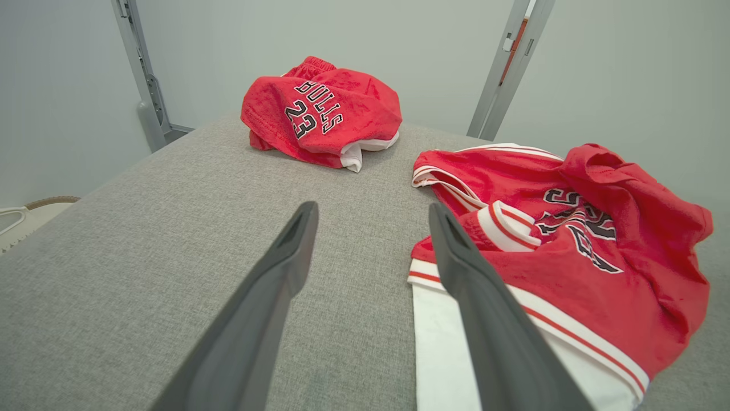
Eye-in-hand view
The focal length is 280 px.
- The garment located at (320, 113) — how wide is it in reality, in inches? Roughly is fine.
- Approximately 7 inches.
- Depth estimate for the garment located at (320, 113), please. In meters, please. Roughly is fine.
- Roughly 0.30 meters.
